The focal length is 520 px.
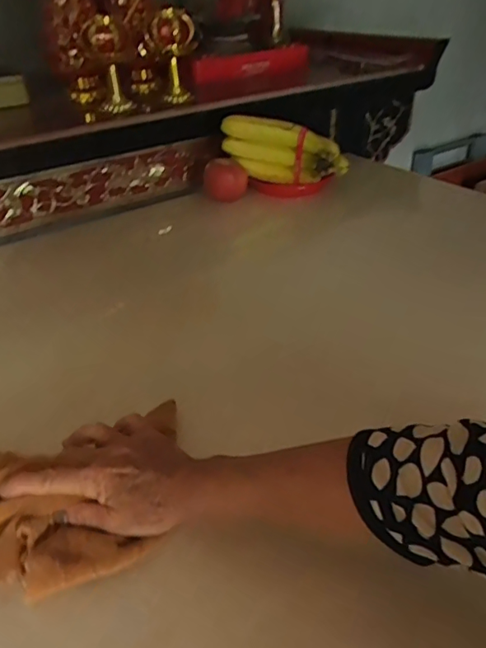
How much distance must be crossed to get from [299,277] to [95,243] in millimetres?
399

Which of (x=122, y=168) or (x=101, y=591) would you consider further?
(x=122, y=168)

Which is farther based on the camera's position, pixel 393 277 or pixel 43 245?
pixel 393 277

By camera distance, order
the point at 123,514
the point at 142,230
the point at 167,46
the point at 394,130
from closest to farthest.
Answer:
the point at 123,514 → the point at 167,46 → the point at 142,230 → the point at 394,130

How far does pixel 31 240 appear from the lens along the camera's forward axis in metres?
0.888

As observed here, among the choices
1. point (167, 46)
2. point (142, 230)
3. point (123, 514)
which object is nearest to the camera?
point (123, 514)

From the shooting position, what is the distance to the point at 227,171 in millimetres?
917

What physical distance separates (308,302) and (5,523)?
78.3 centimetres

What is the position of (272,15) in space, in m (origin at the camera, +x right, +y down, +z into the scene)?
(0.069, -0.732, 1.231)

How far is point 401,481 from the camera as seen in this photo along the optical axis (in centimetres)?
30.2

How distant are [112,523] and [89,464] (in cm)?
5.2

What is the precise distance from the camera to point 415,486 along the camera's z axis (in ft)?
0.983

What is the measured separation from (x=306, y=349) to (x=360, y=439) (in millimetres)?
793

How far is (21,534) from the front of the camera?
14.77 inches

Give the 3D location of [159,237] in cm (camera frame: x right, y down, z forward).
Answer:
(-16.2, -16.7, 100.4)

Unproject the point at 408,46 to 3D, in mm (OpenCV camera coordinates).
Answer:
(404, -675, 1264)

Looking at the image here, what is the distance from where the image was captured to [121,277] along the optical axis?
1.016m

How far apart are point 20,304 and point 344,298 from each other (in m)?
0.620

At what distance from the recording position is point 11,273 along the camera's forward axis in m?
0.889

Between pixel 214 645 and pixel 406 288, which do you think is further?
pixel 406 288

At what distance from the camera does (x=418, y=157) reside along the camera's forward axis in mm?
2016

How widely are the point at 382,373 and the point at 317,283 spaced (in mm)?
297

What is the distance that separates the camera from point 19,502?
388 millimetres
